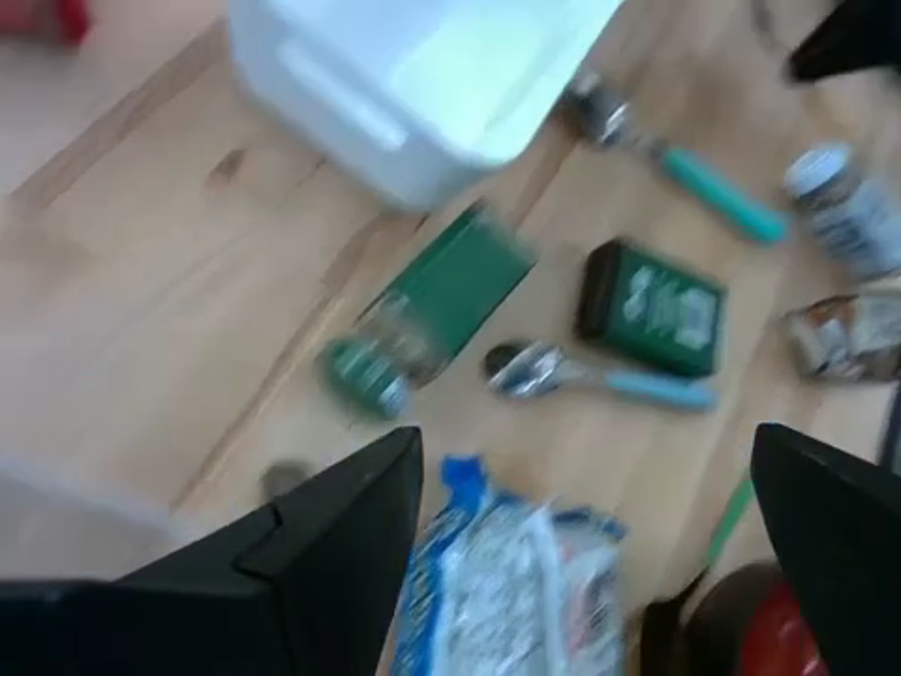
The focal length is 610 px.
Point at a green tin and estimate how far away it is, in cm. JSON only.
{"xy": [656, 305], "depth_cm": 33.8}
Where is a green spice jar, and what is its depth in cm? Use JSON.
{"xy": [421, 318], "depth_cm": 25.9}
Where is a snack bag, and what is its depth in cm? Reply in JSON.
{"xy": [513, 583], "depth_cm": 24.5}
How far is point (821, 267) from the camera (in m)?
0.460
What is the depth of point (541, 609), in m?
0.244
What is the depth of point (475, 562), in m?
0.249
